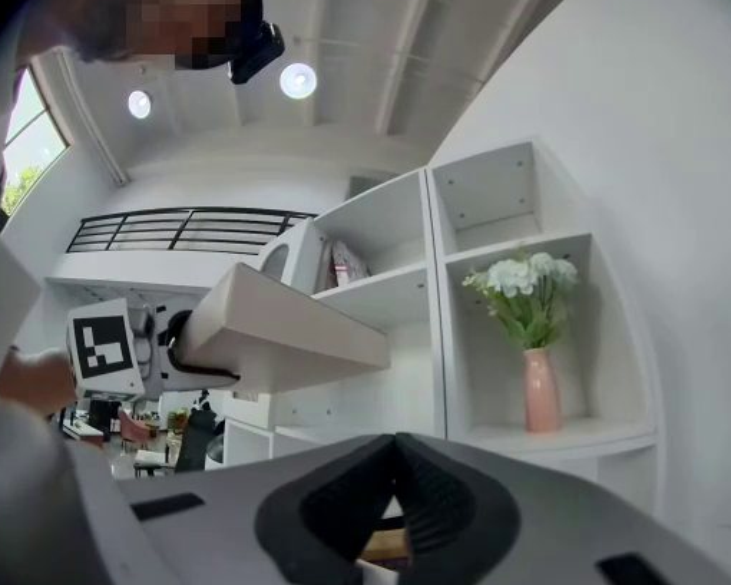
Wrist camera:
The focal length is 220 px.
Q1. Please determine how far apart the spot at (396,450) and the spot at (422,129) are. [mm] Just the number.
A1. 5080

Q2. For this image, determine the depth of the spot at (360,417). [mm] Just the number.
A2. 565

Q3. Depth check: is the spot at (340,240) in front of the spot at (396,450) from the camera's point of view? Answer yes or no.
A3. no

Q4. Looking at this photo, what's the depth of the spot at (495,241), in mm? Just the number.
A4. 576

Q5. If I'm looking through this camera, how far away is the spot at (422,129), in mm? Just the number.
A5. 3762

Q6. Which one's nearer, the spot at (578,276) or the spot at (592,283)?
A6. spot at (592,283)

